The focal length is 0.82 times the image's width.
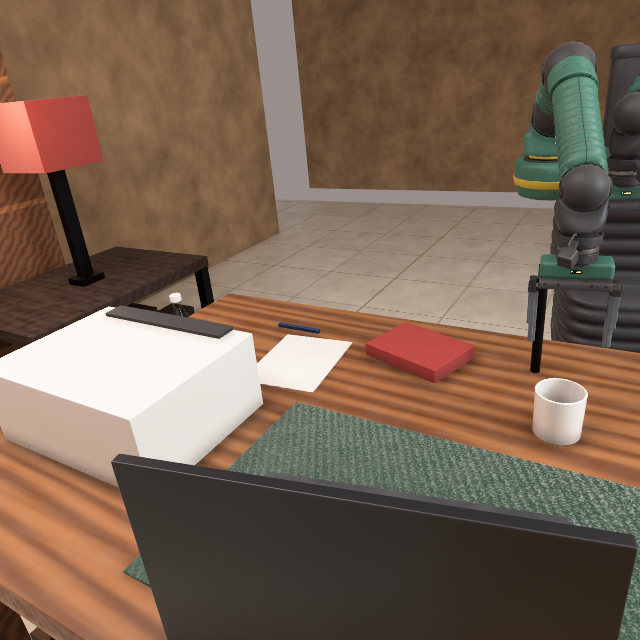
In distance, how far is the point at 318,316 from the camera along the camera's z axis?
5.334 ft

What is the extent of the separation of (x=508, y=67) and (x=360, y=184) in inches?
88.03

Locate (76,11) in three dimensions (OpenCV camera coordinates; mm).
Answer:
(-1502, -1903, 3280)

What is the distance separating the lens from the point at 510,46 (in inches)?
220.87

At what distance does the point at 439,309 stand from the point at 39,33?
9.540 ft

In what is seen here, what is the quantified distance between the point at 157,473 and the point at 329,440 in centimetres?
56.4

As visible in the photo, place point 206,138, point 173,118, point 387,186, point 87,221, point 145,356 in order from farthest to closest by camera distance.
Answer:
point 387,186 → point 206,138 → point 173,118 → point 87,221 → point 145,356

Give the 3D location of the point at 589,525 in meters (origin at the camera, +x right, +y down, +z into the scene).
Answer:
(0.412, 0.314, 0.813)

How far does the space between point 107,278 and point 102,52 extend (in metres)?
1.914

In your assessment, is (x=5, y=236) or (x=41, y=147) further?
(x=5, y=236)

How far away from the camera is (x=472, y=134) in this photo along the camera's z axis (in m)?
6.154

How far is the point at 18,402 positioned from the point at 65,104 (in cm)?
148.1

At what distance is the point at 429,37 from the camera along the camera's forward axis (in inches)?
234.93

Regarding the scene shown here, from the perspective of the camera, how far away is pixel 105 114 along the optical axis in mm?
3552

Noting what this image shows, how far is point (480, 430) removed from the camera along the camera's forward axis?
105.5 centimetres

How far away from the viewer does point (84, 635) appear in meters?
0.728

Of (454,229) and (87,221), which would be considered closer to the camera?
(87,221)

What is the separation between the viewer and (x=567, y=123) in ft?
2.852

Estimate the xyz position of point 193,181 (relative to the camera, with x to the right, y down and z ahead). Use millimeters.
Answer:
(-1031, -1129, 4334)

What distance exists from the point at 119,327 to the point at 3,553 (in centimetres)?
51.3

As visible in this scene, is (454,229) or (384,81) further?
(384,81)

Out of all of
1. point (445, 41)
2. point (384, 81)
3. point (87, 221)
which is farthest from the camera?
point (384, 81)

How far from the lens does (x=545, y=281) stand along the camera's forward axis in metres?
0.899
